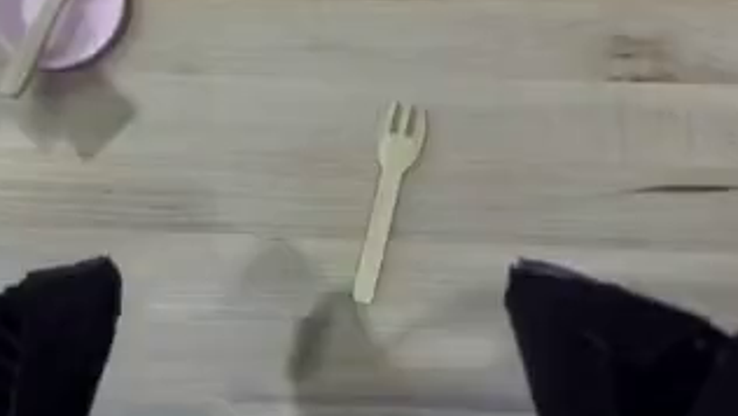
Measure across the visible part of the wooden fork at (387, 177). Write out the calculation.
Real size ≈ 10.9 cm
Opposite edges: (350, 294), (411, 105)
Size in pixels = √((411 − 350)² + (294 − 105)²) = 199 px
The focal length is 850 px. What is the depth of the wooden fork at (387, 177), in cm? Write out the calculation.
Distance = focal length × real size / size in pixels = 850 × 10.9 / 199 = 46.6 cm
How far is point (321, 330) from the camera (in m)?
0.459
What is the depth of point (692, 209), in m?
0.451
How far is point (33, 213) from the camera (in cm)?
48.1
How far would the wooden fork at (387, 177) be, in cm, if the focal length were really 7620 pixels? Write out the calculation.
Distance = focal length × real size / size in pixels = 7620 × 10.9 / 199 = 417.4 cm
